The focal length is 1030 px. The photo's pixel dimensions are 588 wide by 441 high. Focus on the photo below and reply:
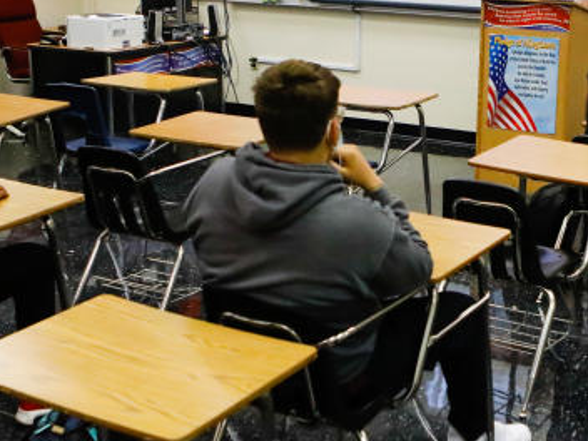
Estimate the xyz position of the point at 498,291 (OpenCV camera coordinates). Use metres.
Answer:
(0.90, 0.31, 4.47)

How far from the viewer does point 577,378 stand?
359 centimetres

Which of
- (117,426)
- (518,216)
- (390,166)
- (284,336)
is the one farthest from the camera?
(390,166)

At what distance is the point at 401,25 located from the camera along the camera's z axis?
7.45m

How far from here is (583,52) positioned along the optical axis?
5.43 m

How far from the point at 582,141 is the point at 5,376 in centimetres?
287

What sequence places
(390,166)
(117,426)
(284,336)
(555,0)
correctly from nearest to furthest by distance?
1. (117,426)
2. (284,336)
3. (555,0)
4. (390,166)

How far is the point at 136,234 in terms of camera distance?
13.0 feet

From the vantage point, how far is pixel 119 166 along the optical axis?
12.9 feet

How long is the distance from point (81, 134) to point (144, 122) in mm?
1828

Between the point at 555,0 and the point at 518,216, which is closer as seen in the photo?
the point at 518,216

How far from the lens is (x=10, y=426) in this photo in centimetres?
335

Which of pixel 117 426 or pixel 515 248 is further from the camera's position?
pixel 515 248

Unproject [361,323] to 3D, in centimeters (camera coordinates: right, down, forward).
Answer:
(16, 23, 235)

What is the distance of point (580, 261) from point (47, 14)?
6337mm

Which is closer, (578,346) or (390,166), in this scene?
(578,346)

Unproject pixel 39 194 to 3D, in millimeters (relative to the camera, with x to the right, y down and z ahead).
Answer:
(-794, -84, 3360)

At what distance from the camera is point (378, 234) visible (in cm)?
228

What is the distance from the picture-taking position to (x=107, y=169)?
3.88 m

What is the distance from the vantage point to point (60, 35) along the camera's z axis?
7562 millimetres

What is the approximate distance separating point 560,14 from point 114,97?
3148mm

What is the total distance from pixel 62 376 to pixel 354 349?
68 centimetres

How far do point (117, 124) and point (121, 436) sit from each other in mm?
4796
